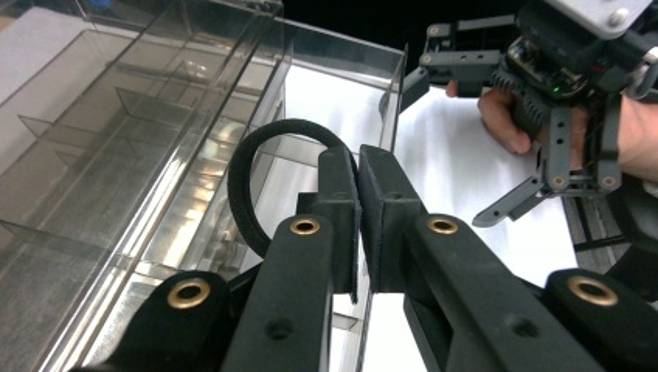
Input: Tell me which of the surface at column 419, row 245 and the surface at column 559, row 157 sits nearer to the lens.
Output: the surface at column 419, row 245
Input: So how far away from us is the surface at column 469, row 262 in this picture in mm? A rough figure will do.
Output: 65 mm
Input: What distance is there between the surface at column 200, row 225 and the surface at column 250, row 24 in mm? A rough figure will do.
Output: 110 mm
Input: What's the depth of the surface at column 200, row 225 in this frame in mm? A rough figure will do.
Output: 145 mm
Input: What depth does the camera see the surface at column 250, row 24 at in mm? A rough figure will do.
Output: 179 mm
